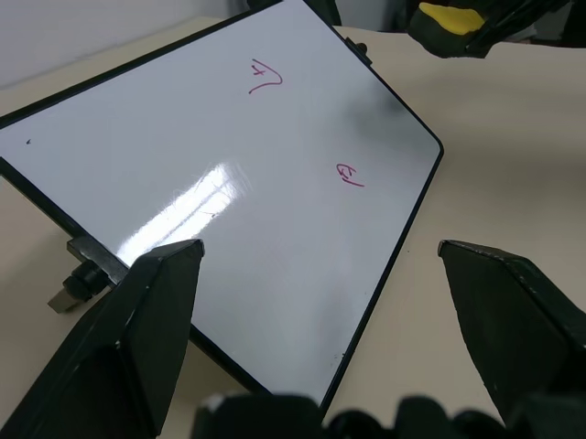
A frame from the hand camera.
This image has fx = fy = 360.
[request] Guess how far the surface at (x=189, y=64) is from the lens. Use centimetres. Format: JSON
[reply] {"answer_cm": 22.2}
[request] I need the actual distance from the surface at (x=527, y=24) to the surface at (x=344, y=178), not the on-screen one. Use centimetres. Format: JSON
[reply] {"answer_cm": 15.9}
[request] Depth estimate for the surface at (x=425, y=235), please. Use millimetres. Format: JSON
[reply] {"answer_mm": 270}
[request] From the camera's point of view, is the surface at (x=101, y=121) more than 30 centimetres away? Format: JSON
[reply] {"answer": false}
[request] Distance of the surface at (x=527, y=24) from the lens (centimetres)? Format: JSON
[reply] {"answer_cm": 23.7}
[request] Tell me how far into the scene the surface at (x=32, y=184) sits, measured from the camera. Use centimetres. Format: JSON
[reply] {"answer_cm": 14.9}
